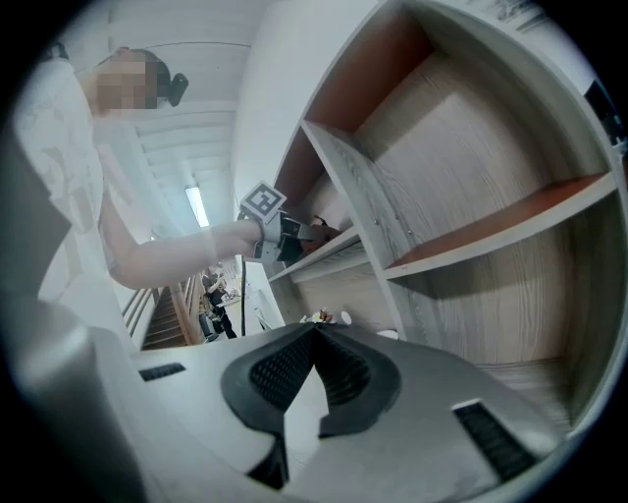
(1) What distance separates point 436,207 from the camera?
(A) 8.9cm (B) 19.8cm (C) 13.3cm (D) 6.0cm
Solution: (B) 19.8cm
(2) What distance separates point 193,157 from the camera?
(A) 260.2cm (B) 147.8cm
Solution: (B) 147.8cm
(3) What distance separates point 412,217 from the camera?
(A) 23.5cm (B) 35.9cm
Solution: (A) 23.5cm
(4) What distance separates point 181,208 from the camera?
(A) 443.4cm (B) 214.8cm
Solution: (B) 214.8cm
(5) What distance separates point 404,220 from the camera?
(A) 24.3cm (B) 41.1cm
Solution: (A) 24.3cm
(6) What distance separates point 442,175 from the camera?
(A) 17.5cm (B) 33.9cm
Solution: (A) 17.5cm
